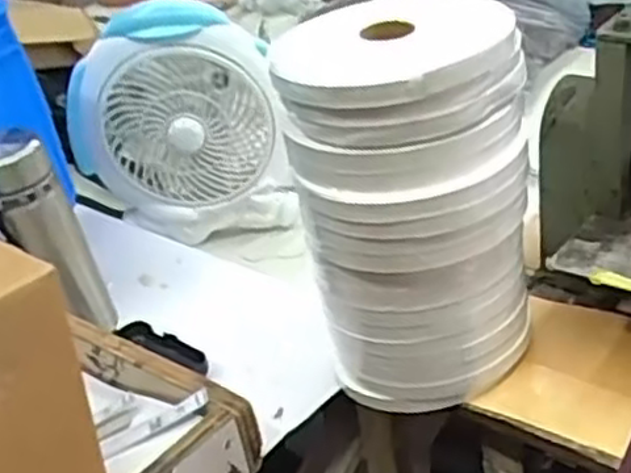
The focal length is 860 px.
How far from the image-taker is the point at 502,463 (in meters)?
0.736

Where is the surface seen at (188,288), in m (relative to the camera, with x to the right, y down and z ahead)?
(-0.128, 0.054, 0.904)

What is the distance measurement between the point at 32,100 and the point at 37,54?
23.59 inches

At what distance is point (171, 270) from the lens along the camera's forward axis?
915mm

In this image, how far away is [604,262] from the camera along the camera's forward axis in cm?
65.2

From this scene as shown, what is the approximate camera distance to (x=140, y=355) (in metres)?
0.698

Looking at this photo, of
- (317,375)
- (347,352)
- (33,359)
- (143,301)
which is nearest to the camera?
(33,359)

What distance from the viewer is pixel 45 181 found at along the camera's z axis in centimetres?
77.1

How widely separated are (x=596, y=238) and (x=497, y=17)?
207mm

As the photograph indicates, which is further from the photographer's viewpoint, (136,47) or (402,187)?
(136,47)

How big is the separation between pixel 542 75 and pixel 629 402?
817 millimetres

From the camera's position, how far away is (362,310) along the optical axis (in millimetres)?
636

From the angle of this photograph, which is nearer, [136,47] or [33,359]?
[33,359]

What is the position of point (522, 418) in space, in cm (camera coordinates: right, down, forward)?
(15.8, 13.9, 64.0)

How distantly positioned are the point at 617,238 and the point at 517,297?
0.318 feet

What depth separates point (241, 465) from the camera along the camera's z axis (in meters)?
0.636

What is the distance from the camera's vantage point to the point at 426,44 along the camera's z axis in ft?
1.911

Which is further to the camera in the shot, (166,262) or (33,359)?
(166,262)

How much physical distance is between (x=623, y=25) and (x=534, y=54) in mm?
769

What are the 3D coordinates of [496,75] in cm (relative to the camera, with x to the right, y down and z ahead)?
(11.6, -10.3, 55.2)

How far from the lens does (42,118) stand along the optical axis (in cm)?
84.5

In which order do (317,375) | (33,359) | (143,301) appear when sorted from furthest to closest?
(143,301) → (317,375) → (33,359)

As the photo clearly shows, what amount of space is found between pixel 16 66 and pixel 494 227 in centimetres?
46.2
